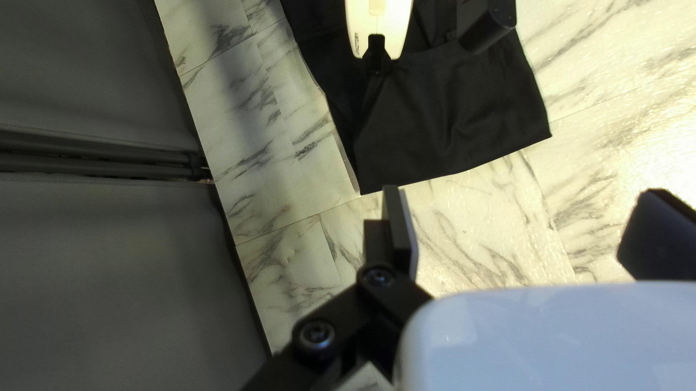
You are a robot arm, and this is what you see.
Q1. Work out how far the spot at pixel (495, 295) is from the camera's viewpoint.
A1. 76mm

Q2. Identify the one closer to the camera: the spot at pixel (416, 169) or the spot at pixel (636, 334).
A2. the spot at pixel (636, 334)

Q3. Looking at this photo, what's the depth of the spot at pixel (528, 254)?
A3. 519mm

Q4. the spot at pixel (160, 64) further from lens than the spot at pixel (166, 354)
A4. yes

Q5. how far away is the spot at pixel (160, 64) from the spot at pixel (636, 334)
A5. 763mm

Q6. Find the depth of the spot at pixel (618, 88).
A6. 485mm

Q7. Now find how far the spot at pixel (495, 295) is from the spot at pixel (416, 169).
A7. 463mm

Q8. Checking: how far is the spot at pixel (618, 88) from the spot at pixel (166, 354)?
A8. 645mm

